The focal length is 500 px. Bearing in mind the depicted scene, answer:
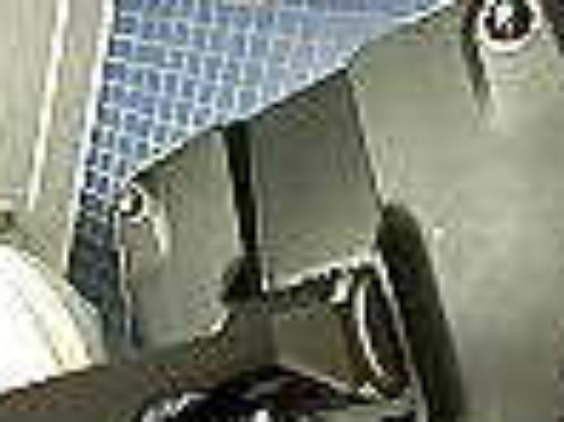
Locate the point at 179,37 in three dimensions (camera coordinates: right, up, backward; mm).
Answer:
(-209, 359, -1066)

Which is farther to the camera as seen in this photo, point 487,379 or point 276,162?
point 276,162

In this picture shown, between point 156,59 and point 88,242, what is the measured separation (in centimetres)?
46.3

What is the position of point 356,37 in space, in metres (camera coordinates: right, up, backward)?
(0.125, 0.291, -0.832)

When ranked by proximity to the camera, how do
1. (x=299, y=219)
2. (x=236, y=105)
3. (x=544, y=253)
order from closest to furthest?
(x=544, y=253), (x=299, y=219), (x=236, y=105)

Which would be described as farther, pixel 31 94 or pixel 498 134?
pixel 31 94

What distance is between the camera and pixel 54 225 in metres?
1.26

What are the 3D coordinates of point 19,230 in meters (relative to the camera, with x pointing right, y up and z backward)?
(-0.597, -0.047, -1.206)

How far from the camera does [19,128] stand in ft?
3.74

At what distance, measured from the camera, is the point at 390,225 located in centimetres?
51.9

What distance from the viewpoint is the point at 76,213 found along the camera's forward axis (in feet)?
4.16

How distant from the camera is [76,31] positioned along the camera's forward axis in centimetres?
117.7

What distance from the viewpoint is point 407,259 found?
502mm

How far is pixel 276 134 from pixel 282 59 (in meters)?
0.30

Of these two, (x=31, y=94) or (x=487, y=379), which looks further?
(x=31, y=94)

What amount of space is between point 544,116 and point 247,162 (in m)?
0.38

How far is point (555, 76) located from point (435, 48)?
125 mm

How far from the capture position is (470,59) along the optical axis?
482 mm

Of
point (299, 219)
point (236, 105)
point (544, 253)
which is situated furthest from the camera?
point (236, 105)

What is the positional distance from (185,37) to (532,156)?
812mm

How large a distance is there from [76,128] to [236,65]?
1.579 ft

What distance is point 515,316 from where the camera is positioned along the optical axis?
1.430 ft

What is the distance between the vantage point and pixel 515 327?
435mm
